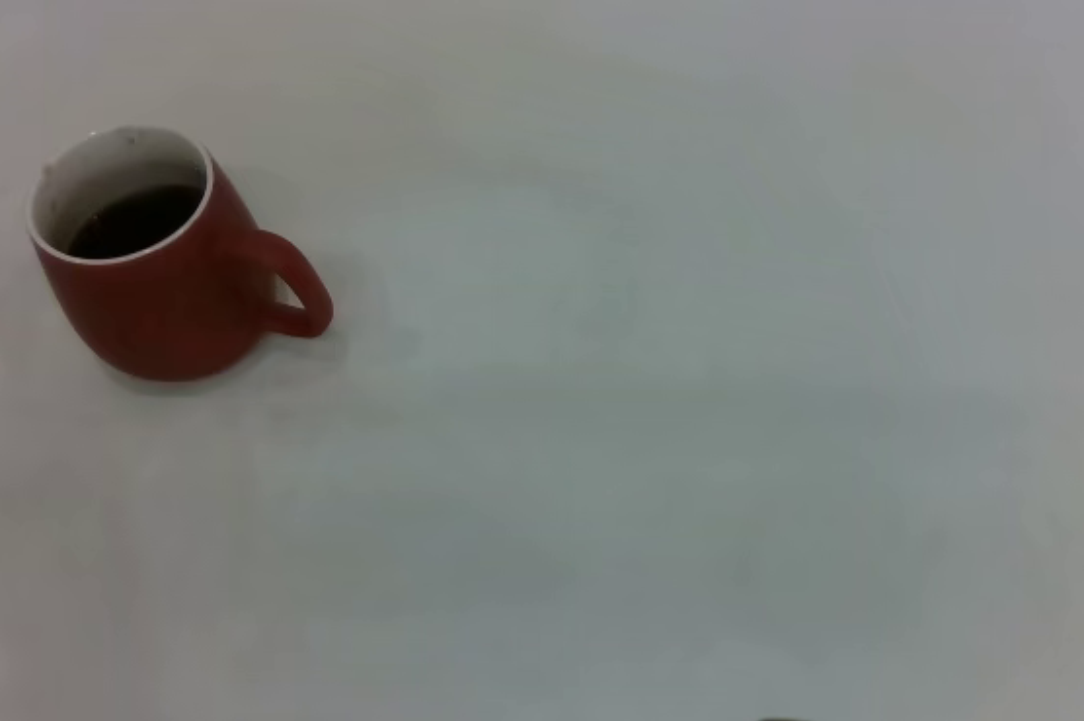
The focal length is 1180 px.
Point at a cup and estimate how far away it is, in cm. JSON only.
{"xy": [164, 291], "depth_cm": 51.4}
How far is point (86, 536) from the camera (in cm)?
52.9
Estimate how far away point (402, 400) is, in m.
0.562
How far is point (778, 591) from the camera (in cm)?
51.3
